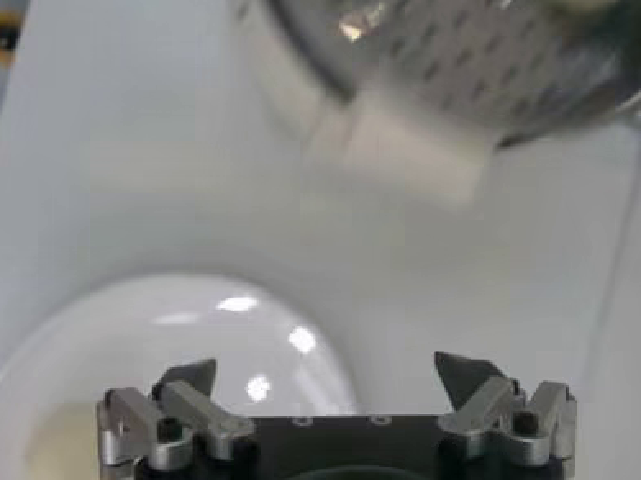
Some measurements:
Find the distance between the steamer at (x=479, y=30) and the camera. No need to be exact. roughly 14 inches
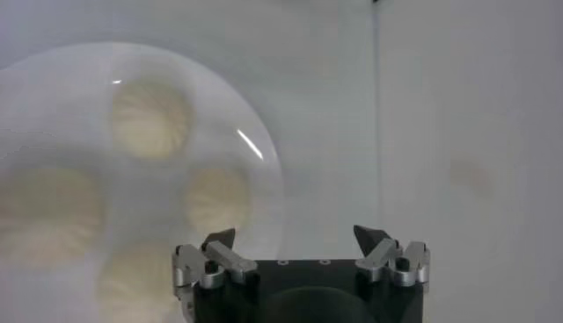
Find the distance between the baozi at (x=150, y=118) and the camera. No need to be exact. roughly 12 inches
